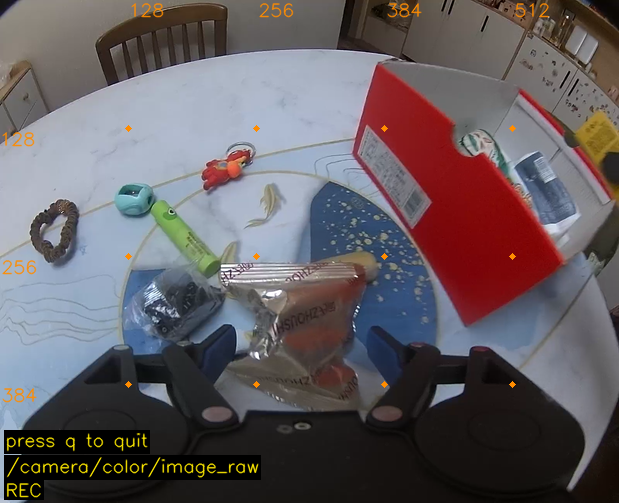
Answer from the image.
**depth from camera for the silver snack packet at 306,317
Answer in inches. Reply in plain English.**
Looks like 5.5 inches.

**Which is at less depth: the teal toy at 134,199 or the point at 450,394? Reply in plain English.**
The closer one is the point at 450,394.

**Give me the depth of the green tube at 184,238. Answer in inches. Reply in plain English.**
It's about 8.0 inches away.

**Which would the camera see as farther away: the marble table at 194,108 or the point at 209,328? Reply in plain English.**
The marble table at 194,108 sits farther back.

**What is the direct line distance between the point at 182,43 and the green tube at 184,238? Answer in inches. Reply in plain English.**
Somewhere around 38.7 inches.

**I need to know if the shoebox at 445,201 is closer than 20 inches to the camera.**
Yes.

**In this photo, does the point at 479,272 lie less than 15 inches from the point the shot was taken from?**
Yes.

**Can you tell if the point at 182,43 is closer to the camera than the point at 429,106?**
No.

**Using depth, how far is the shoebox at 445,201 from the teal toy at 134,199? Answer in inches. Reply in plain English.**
Roughly 9.8 inches.

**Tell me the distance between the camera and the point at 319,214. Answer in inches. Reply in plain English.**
About 9.6 inches.

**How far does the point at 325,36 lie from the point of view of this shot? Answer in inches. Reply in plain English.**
Somewhere near 39.2 inches.

